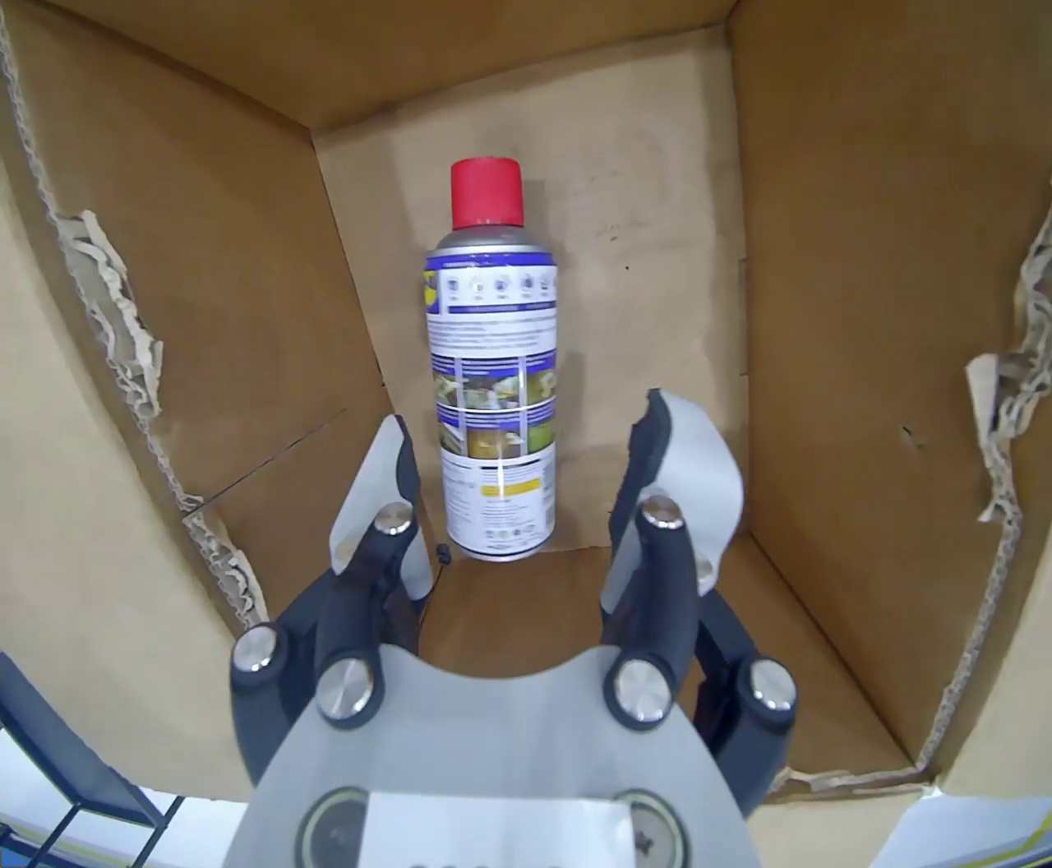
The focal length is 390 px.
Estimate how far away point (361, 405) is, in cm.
21.5
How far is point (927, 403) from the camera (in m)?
0.11
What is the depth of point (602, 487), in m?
0.26
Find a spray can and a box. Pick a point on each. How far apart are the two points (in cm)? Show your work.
Spray can: pixel (487, 279), depth ~ 14.5 cm
Box: pixel (791, 218), depth ~ 15.7 cm
Offset across the image ~ 13.1 cm
Depth offset = 15.7 - 14.5 = 1.2 cm
Total distance = sqrt(offset across the image**2 + depth offset**2) = sqrt(13.1**2 + 1.2**2) = 13.2 cm
